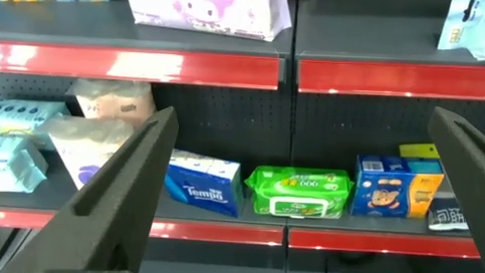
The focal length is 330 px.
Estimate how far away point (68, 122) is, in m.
0.590
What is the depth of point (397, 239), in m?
0.664
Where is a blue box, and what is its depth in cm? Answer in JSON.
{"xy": [398, 181], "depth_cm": 62.1}
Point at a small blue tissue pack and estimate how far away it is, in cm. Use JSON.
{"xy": [3, 160], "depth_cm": 65.1}
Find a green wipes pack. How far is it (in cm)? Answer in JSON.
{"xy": [297, 192], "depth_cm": 62.3}
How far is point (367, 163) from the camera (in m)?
0.624
